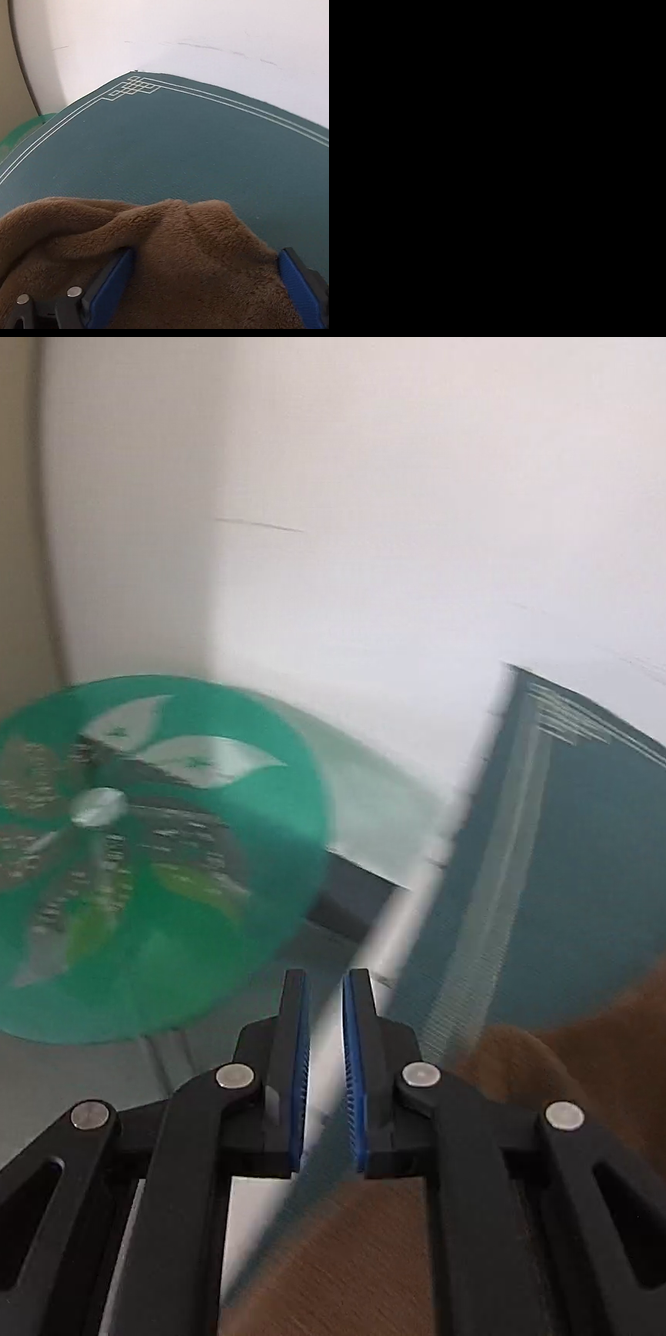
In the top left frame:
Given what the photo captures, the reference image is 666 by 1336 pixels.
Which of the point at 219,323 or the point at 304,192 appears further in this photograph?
the point at 304,192

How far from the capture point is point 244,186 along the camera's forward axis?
0.171m

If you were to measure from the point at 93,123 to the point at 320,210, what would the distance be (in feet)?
0.943

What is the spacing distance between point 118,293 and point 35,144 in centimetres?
25.8

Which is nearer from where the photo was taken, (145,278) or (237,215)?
(145,278)

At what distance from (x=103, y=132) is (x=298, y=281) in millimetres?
244

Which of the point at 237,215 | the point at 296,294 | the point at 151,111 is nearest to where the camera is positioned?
the point at 296,294

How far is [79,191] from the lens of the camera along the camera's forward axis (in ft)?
0.613

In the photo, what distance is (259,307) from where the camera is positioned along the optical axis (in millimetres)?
80

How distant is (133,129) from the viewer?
24.4cm

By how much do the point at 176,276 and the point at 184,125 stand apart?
0.179m

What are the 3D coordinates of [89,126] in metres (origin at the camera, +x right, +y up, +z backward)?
(-0.103, 0.053, -0.262)

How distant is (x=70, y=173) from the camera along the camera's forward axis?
0.675 feet

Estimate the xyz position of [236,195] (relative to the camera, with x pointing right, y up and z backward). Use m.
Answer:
(0.062, -0.027, -0.165)

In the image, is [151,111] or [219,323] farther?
[151,111]

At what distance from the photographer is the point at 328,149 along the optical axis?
7.82 inches

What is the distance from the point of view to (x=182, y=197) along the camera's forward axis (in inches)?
6.71

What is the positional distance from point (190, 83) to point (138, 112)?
0.373 feet

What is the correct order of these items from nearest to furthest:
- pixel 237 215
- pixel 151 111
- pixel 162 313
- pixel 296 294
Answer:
pixel 296 294 < pixel 162 313 < pixel 237 215 < pixel 151 111

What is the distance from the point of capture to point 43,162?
0.739 ft

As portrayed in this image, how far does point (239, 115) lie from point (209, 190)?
0.428 feet

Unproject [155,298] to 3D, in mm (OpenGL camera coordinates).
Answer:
(-8, -71, -93)

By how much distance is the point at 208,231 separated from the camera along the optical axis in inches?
3.83
